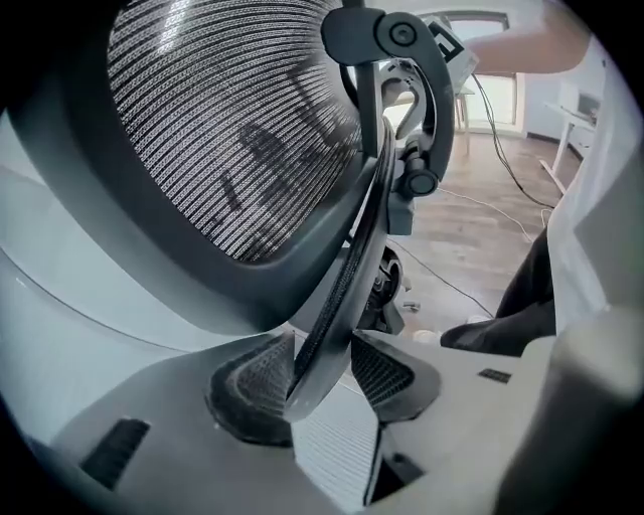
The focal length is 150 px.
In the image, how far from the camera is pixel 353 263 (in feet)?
0.36

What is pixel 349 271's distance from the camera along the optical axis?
10.8 cm

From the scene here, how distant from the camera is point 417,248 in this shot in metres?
1.05

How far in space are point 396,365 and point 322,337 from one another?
0.164 ft

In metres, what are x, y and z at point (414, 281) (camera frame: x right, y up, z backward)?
(0.636, -0.166, -0.963)

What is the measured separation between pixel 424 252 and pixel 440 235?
20.1 centimetres

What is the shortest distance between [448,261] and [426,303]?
348 mm

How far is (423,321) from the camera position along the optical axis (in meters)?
0.82

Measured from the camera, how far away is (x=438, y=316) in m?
0.79

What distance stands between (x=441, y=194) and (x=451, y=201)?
121 millimetres

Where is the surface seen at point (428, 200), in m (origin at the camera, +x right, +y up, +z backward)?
(0.946, 0.512, -1.162)

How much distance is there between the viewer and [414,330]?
81.9 cm

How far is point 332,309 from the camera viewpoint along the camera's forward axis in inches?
3.95

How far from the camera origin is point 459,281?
31.74 inches

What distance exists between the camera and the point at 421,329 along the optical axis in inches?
31.56

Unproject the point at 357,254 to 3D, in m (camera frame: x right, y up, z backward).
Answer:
(0.026, 0.002, -0.111)

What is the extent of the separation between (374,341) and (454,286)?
43.83 inches
